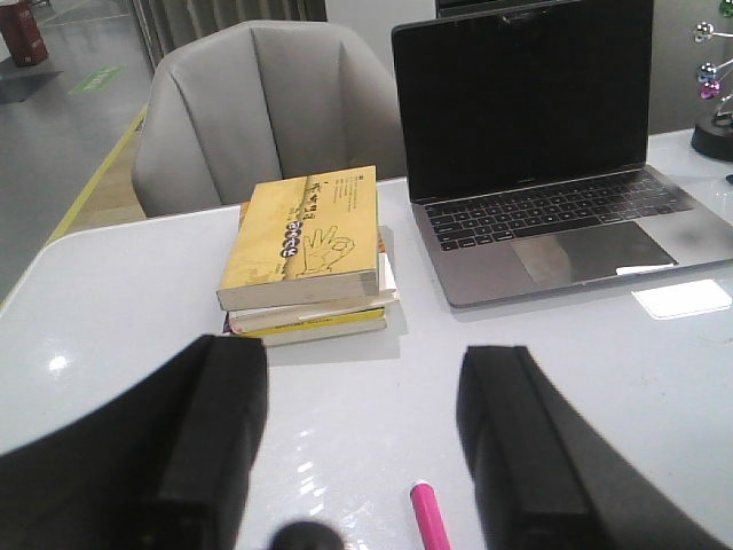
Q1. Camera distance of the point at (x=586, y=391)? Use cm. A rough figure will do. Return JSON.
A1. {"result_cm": 43}

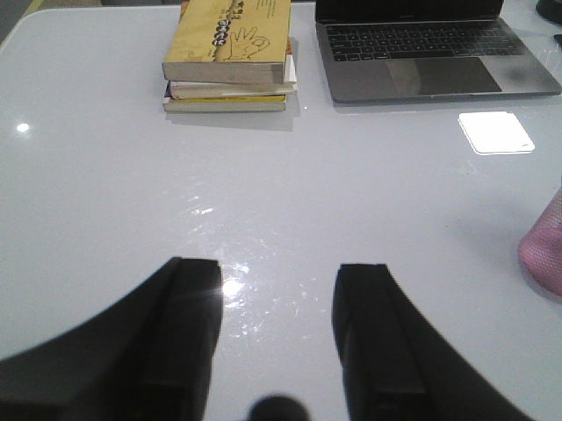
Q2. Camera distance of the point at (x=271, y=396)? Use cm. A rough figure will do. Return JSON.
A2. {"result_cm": 32}

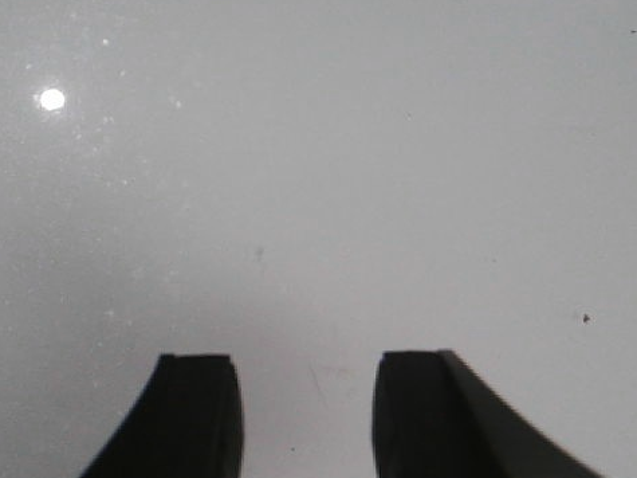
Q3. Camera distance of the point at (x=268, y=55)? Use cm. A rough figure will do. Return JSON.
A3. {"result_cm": 33}

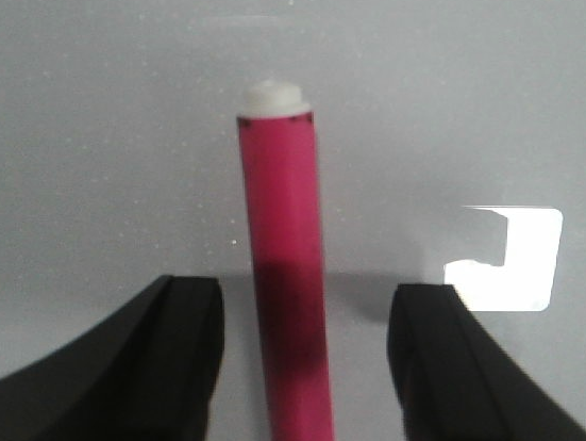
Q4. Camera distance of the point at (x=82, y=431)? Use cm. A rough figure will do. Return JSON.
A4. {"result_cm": 7}

